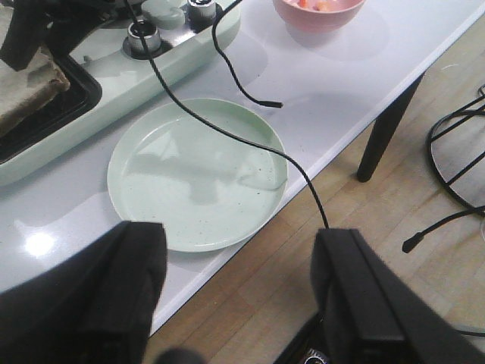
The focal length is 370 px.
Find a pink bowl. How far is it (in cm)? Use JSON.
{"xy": [308, 20], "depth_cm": 48.4}
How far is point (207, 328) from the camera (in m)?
1.033
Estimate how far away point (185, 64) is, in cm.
42.9
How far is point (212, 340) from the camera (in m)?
1.019
